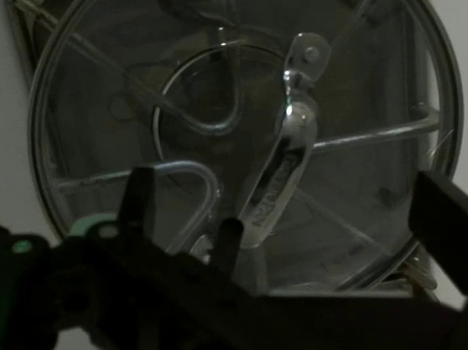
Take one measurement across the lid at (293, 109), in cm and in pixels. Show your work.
True span ≈ 20.5 cm
Opposite edges: (53, 35), (455, 159)
Span in pixels = sqrt((455 - 53)^2 + (159 - 35)^2) = 421 px
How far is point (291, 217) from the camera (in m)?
0.270
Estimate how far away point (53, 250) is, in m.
0.112
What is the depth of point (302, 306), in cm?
9.0
